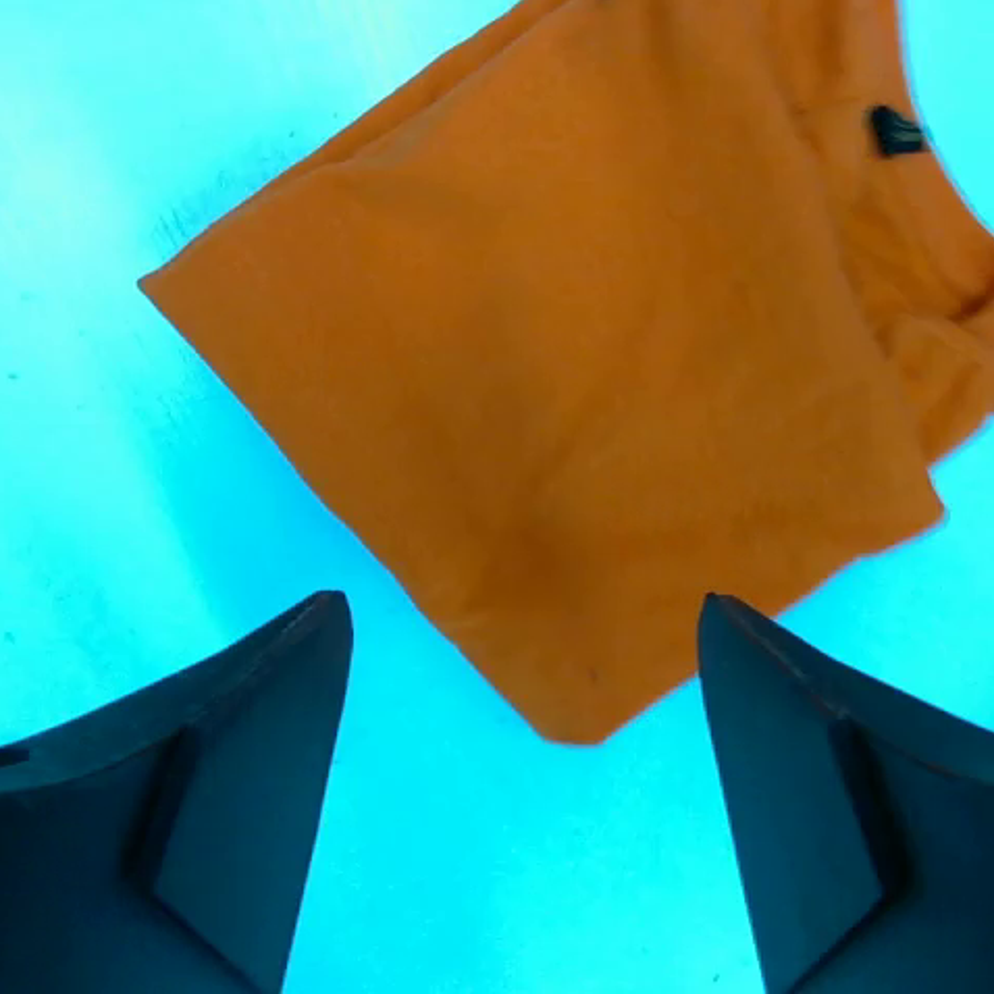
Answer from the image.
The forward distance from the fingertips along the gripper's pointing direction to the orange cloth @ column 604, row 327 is 124 millimeters.
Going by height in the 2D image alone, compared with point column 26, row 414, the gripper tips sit lower.
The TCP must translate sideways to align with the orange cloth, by 25 millimeters right.
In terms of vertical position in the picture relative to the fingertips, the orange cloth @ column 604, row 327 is further up.
